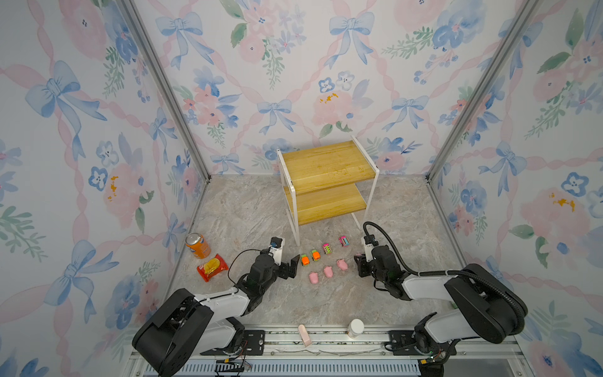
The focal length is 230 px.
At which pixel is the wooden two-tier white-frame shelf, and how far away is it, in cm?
(319, 183), 74.8 cm
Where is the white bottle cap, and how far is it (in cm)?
(356, 327), 71.6 cm
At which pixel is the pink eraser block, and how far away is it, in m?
(301, 326), 0.757 m
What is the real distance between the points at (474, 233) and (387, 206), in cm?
35.5
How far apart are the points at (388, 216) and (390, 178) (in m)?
0.247
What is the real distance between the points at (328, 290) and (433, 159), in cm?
83.8
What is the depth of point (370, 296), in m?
0.851
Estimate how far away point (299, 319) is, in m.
0.806
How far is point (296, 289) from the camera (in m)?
0.869
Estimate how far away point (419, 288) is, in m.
0.613
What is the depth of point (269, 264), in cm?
68.3
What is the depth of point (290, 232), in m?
0.985
